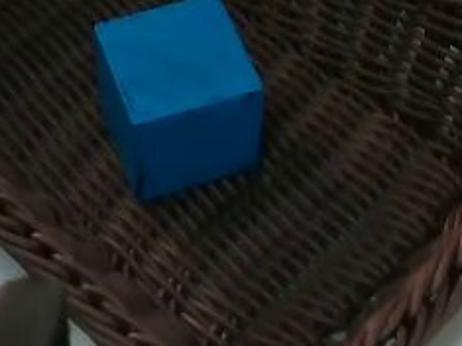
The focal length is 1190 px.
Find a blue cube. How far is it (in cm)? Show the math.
Pixel: (177, 91)
Edges: (153, 8), (211, 184)
Span in the image = √((211 - 153)² + (184 - 8)²) = 185 px
True span ≈ 7.0 cm
Distance = focal length × true span / span in the image = 1190 × 7.0 / 185 = 45.0 cm
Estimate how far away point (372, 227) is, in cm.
43.6
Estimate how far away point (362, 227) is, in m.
0.44
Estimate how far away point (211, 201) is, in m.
0.45
